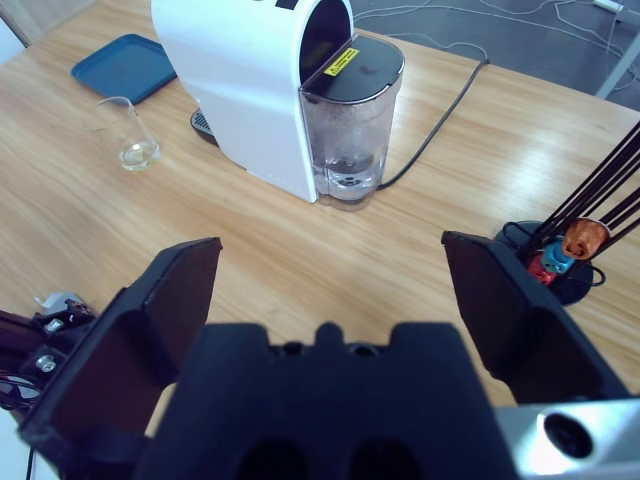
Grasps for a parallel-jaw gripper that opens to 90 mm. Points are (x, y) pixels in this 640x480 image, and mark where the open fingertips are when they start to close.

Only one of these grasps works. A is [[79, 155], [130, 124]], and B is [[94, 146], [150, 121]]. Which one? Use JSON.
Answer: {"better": "B", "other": "finger_hits_object"}

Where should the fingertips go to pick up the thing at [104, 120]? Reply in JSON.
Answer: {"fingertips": [[95, 145], [147, 115]]}

